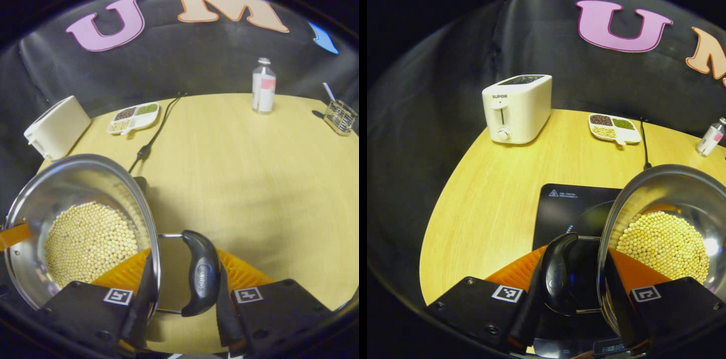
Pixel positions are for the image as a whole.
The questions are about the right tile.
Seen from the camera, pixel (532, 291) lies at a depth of 70 mm.
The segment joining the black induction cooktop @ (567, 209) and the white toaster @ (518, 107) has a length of 248 mm.
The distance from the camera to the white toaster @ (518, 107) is 299 mm.
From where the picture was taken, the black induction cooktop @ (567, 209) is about 217 mm away.
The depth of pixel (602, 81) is 442 mm.
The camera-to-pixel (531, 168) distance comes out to 336 mm.
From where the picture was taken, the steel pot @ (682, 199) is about 160 mm away.
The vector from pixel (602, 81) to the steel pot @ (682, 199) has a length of 517 mm.
